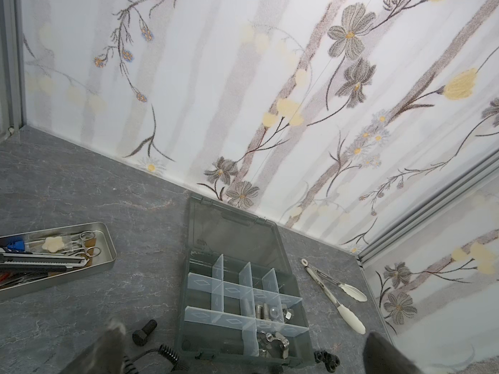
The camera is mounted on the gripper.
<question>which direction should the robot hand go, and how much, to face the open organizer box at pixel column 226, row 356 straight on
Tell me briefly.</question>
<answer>Translate 2.6 centimeters to the left and 32.3 centimeters down.</answer>
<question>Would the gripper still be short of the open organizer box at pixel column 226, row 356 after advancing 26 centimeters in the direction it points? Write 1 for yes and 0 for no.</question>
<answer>0</answer>
